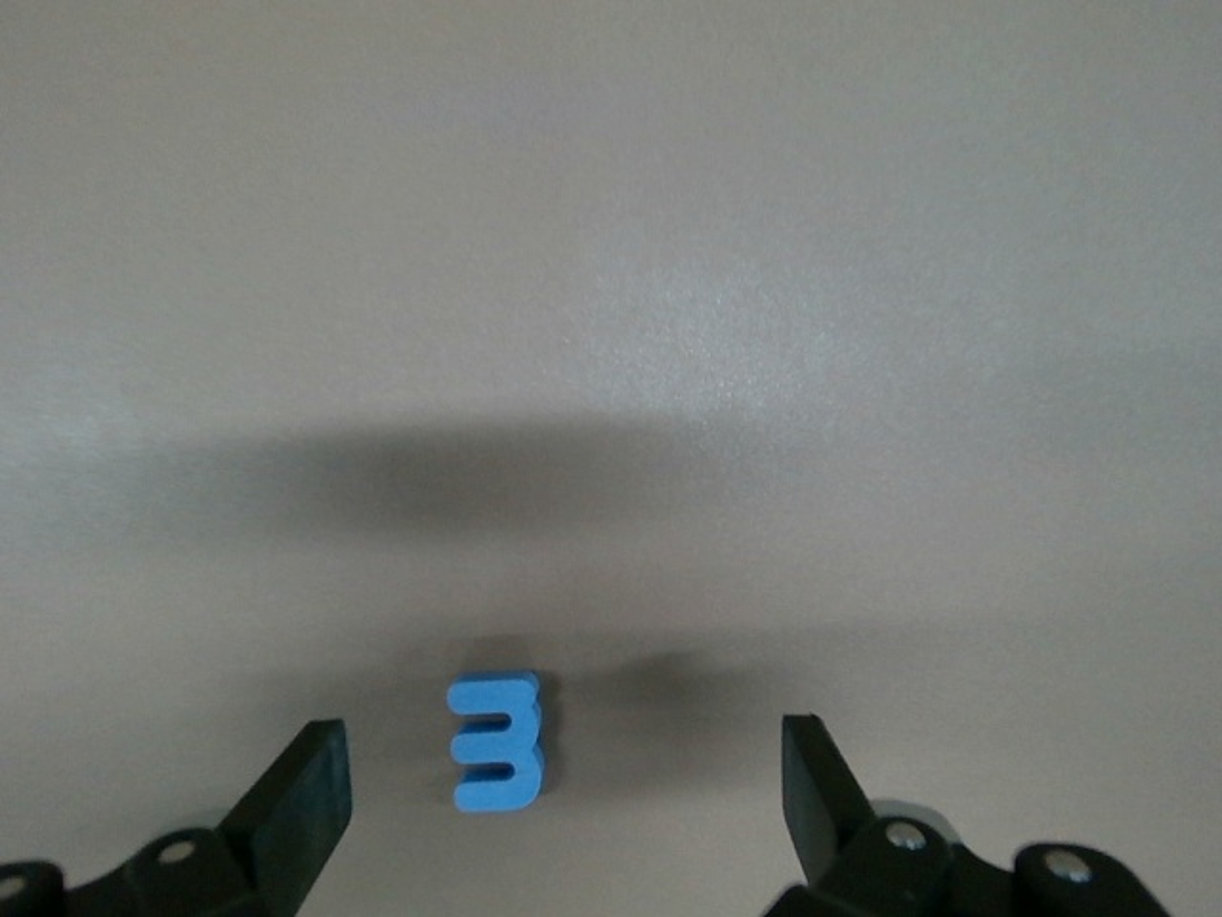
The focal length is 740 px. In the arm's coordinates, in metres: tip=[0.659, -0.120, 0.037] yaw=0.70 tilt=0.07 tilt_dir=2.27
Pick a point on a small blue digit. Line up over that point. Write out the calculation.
Small blue digit: at (499, 749)
Going straight down, the gripper lands at: (574, 670)
Error right in the image ~ -0.020 m
Error up in the image ~ -0.019 m
Image right, in the arm's axes = (cos(yaw), sin(yaw)) = (cos(0.70), sin(0.70)) = (0.765, 0.644)
Image up, in the arm's axes = (-sin(yaw), cos(yaw)) = (-0.644, 0.765)
Move = error right * image right + error up * image up = -0.020 * (0.765, 0.644) + (-0.019) * (-0.644, 0.765) = (-0.003, -0.027) m
Target = tip + move = (0.659, -0.120) + (-0.003, -0.027) = (0.656, -0.147) m
Distance to move = sqrt((-0.003)**2 + (-0.027)**2) = 0.027 m
Lined up to begin with (within 0.02 m)? 0.027 >= 0.02, so no
